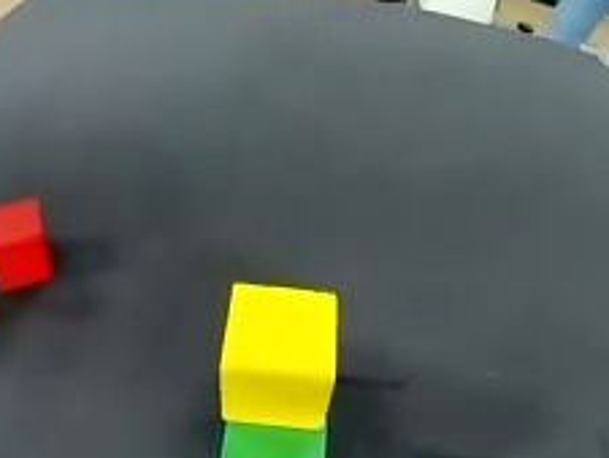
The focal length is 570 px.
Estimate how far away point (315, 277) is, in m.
0.292
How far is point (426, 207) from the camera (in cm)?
34.5
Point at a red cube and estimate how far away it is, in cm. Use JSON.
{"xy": [17, 250], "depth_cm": 23.7}
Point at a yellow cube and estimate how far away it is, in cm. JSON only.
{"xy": [282, 331], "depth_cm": 15.4}
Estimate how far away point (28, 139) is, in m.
0.327
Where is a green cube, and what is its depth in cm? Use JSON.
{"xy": [258, 453], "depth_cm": 15.9}
